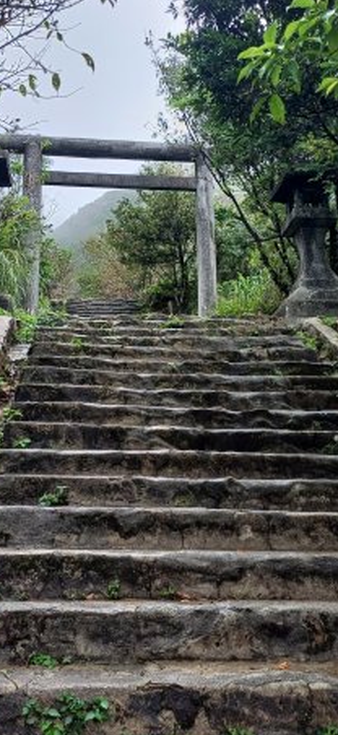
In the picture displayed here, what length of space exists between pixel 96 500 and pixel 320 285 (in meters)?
3.64

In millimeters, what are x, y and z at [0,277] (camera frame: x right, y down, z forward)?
(-1850, -992, 6844)

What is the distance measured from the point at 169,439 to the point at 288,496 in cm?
77

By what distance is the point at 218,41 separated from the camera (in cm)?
538

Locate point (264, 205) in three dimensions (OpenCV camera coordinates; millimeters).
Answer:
(1147, -1952, 7546)

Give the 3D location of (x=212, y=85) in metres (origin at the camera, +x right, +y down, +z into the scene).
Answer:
(0.39, -2.53, 5.54)

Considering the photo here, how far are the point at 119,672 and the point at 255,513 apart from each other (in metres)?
0.99

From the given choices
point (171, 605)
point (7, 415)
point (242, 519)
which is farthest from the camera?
point (7, 415)

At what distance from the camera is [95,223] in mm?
38551

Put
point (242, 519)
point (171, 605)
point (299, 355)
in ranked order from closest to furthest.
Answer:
point (171, 605) < point (242, 519) < point (299, 355)

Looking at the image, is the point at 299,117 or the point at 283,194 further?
the point at 283,194

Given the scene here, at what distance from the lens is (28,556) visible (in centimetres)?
250

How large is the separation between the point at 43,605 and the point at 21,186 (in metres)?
7.58

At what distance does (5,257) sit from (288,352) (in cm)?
355

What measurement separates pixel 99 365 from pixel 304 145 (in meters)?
2.60

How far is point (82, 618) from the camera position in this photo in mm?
2291

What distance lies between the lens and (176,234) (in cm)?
1165

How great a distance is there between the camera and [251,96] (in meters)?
5.35

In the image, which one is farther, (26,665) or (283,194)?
(283,194)

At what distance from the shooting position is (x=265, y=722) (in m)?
2.06

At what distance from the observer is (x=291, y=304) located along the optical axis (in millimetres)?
5824

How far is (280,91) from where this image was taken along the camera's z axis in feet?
15.6

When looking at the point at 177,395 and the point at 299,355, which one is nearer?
the point at 177,395
